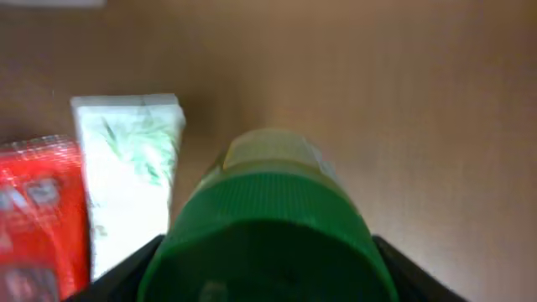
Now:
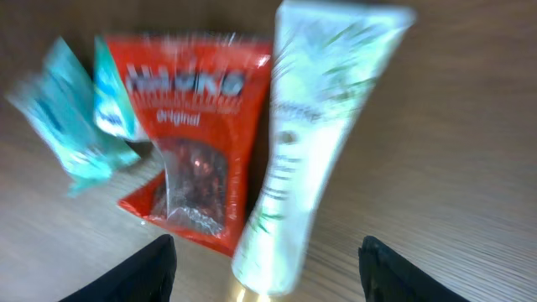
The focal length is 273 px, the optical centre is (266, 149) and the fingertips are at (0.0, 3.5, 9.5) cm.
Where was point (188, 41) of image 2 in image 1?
out of view
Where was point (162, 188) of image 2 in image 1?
out of view
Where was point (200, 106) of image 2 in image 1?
[8, 224]
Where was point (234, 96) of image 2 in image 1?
[50, 202]
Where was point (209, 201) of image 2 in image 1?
out of view
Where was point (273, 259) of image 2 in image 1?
out of view
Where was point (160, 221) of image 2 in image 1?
out of view
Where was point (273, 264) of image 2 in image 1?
out of view
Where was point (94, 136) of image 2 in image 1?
out of view
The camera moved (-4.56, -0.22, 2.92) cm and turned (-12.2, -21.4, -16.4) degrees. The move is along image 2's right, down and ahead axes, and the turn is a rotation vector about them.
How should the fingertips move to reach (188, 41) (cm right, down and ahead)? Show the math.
Same point in image 1: out of view, so can't triangulate
Estimated depth ≈ 19.8 cm
Right of the camera = (x − centre x) × depth ÷ focal length = (188 − 266) × 19.8 ÷ 273 = -5.7 cm
Down from the camera = (y − centre y) × depth ÷ focal length = (41 − 149) × 19.8 ÷ 273 = -7.8 cm
From the fingertips = (right, down, depth) − fingertips = (-5.7, -7.8, 19.8) − (0.0, 3.5, 9.5) = (-5.7, -11.3, 10.3) cm
Is that point where the fingertips would close? no
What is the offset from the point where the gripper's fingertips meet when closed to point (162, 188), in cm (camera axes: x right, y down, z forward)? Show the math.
Same point in image 1: out of view, so can't triangulate
Estimated depth ≈ 22.0 cm
Right of the camera = (x − centre x) × depth ÷ focal length = (162 − 266) × 22.0 ÷ 273 = -8.4 cm
Down from the camera = (y − centre y) × depth ÷ focal length = (188 − 149) × 22.0 ÷ 273 = 3.1 cm
From the fingertips = (right, down, depth) − fingertips = (-8.4, 3.1, 22.0) − (0.0, 3.5, 9.5) = (-8.4, -0.4, 12.5) cm
Is that point where the fingertips would close? no
